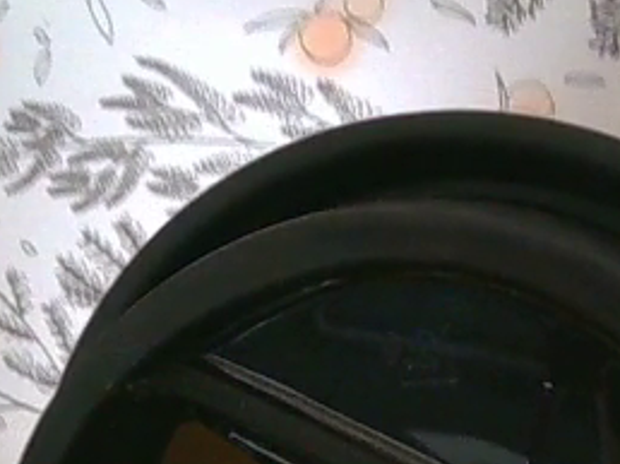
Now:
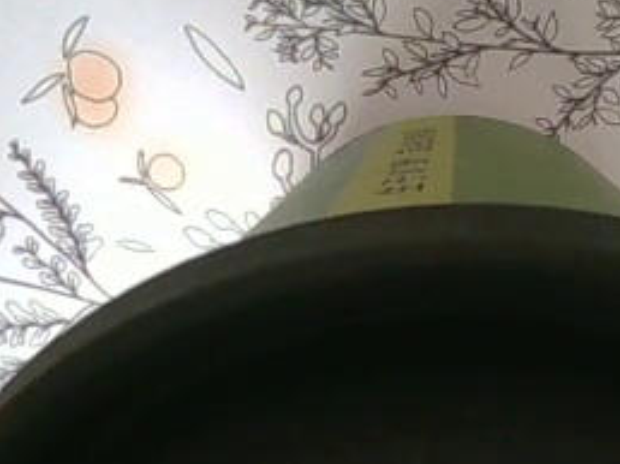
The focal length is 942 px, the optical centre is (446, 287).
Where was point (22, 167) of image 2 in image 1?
hidden
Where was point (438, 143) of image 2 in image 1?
hidden
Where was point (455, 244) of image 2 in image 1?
moved
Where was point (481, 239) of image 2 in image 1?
moved
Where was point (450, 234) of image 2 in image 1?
moved
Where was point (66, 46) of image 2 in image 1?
hidden
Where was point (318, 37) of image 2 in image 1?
hidden
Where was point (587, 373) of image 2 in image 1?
on the gripper
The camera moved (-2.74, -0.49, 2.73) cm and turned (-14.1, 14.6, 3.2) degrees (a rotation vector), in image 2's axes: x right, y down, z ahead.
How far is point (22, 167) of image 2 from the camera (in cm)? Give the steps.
In image 1: hidden, so can't triangulate
Depth ≈ 17.0 cm
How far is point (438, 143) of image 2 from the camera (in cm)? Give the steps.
In image 1: hidden, so can't triangulate
Depth ≈ 14.4 cm
